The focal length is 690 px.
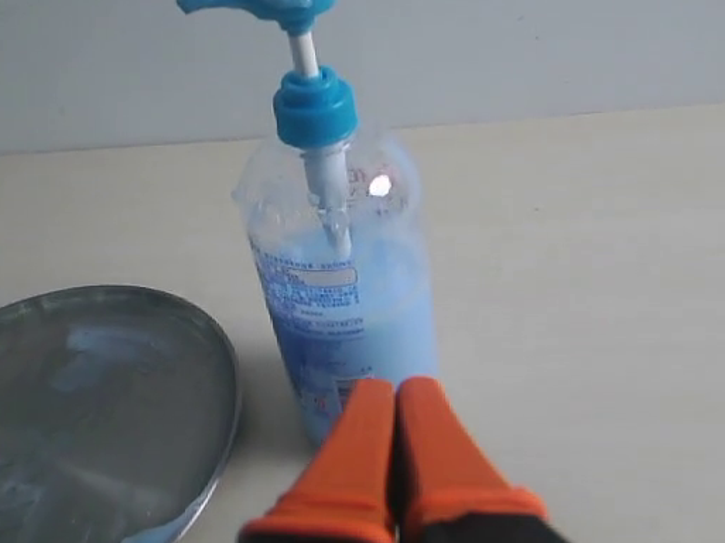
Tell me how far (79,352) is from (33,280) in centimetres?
10.9

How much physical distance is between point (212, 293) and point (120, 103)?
0.262m

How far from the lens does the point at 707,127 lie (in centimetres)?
61.2

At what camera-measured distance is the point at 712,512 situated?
360mm

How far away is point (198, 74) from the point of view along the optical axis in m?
0.655

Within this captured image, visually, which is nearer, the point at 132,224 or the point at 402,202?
the point at 402,202

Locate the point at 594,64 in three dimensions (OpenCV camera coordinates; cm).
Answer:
(20.9, -18.7, 61.8)

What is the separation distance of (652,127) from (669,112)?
32 mm

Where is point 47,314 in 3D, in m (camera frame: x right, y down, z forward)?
(-0.231, 0.031, 0.527)

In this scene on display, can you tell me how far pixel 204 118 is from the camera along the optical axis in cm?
68.9

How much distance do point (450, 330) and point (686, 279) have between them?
0.554ft

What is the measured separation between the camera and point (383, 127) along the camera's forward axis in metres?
0.680

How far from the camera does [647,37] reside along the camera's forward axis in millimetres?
596

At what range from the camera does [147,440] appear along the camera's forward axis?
441 mm

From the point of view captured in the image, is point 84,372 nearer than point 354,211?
No

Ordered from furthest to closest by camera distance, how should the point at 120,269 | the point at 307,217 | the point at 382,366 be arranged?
the point at 120,269 → the point at 382,366 → the point at 307,217

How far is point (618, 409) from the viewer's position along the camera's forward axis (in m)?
0.411

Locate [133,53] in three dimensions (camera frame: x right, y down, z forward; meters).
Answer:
(-0.210, -0.201, 0.644)

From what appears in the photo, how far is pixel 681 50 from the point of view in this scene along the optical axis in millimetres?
602

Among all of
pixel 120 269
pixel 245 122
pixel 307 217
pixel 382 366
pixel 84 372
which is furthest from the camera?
pixel 245 122

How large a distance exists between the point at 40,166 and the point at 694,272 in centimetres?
60.6

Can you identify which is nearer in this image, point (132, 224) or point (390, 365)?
point (390, 365)

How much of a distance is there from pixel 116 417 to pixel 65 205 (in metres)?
0.269
